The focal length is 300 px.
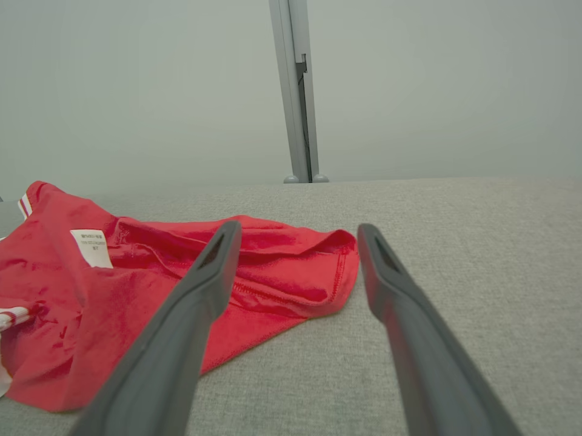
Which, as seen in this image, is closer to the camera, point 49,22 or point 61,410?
point 61,410

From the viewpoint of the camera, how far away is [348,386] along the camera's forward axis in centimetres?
16.8

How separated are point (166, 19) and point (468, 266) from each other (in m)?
0.670

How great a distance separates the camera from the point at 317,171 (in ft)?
2.283

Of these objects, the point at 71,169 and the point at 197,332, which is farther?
the point at 71,169

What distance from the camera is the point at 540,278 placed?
8.36 inches

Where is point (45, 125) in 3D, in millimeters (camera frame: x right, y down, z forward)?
(-625, -238, 757)

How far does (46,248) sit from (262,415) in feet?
0.857

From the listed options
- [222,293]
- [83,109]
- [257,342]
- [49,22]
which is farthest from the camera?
[83,109]

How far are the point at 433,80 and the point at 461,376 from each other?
614 millimetres

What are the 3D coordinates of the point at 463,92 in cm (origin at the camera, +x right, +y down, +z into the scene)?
(32.9, -24.1, 54.5)

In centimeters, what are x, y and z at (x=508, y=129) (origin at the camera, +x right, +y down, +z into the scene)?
(43.5, -17.6, 56.4)

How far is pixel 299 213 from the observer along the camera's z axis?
332 mm

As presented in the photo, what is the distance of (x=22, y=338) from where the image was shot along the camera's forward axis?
21.0 cm

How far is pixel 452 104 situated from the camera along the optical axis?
22.06 inches

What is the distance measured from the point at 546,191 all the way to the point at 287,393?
0.356m

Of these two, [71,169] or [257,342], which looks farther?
[71,169]

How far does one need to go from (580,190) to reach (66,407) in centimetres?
50.0

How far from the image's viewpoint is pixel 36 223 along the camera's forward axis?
0.314 m

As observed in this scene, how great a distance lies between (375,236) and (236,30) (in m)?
0.608

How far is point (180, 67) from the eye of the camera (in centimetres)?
62.0

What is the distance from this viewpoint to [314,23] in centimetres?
53.3

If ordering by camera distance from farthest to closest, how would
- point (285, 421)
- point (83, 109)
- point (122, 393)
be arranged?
1. point (83, 109)
2. point (285, 421)
3. point (122, 393)
